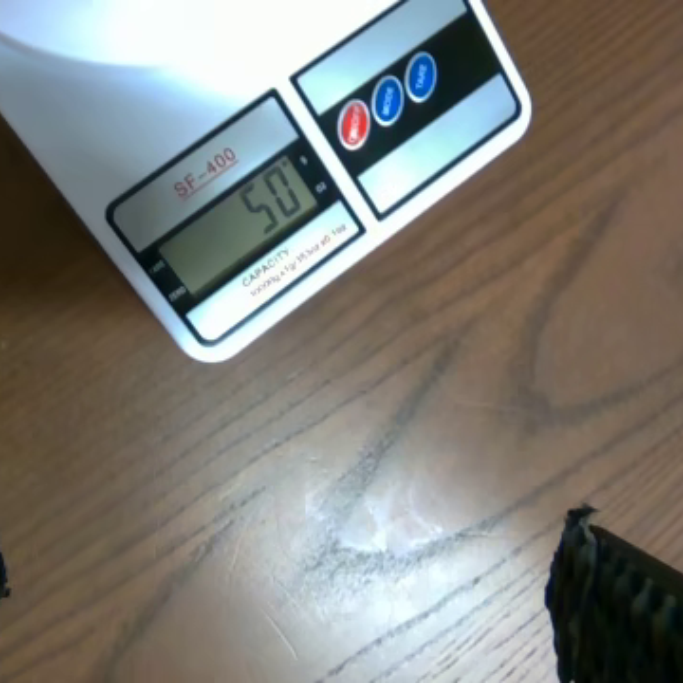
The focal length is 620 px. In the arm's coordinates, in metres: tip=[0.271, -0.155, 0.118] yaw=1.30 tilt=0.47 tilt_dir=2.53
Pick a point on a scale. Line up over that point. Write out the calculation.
Scale: pixel (247, 129)
Spot straight below the gripper: (216, 432)
Gap right in the picture: about 0.006 m
Gap up in the picture: about 0.100 m
Picture right, in the arm's axes = (cos(yaw), sin(yaw)) = (cos(1.30), sin(1.30)) = (0.267, 0.964)
Picture up, in the arm's axes = (-sin(yaw), cos(yaw)) = (-0.964, 0.267)
Move = gap right * picture right + gap up * picture up = 0.006 * (0.267, 0.964) + 0.100 * (-0.964, 0.267) = (-0.095, 0.032) m
Target = tip + move = (0.271, -0.155) + (-0.095, 0.032) = (0.176, -0.123) m
Distance to move = sqrt((-0.095)^2 + 0.032^2) = 0.100 m
Lined up before the move (within 0.02 m)? 0.100 >= 0.02, so no
